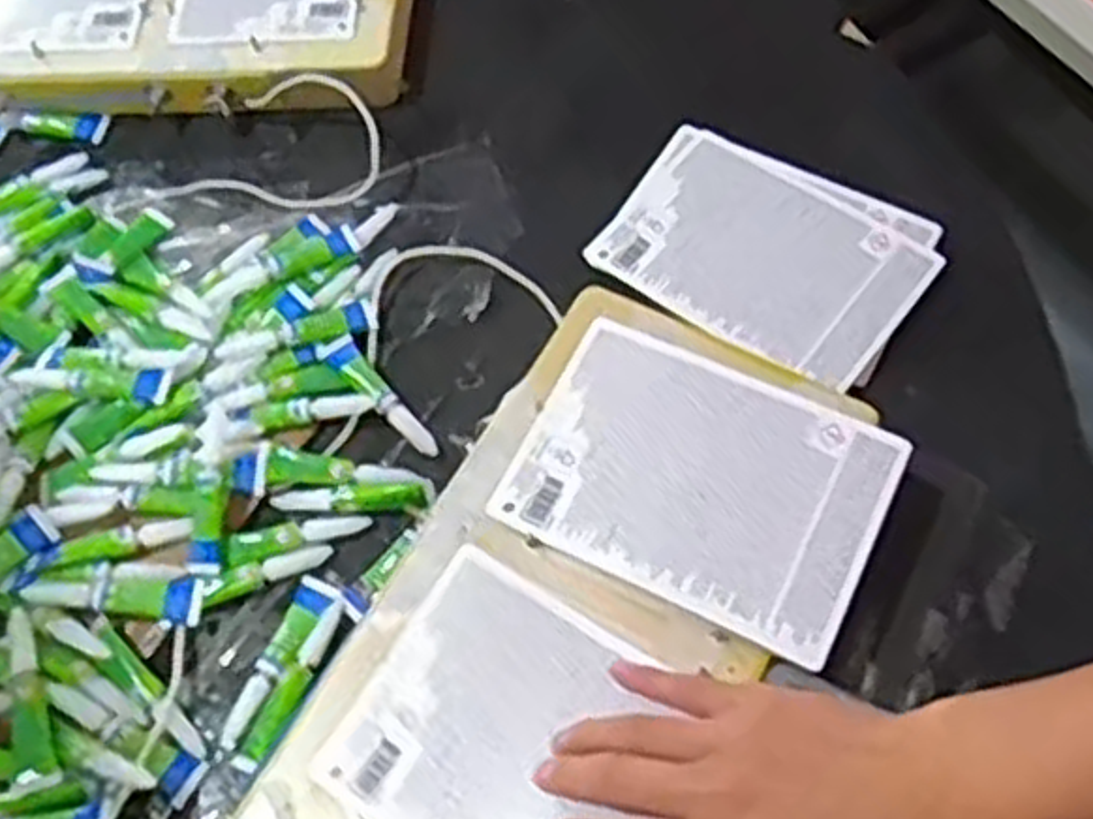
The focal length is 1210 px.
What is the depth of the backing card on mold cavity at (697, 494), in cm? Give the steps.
Edges: (539, 408), (866, 563)
Physical span ≈ 17.1 cm
Apparent span = √((866 − 539)² + (563 − 408)²) = 362 px
Depth = focal length × physical span ÷ apparent span = 1210 × 17.1 ÷ 362 = 57.2 cm
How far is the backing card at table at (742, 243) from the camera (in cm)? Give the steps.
Edges: (630, 193), (908, 316)
Physical span ≈ 17.1 cm
Apparent span = √((908 − 630)² + (316 − 193)²) = 304 px
Depth = focal length × physical span ÷ apparent span = 1210 × 17.1 ÷ 304 = 68.1 cm
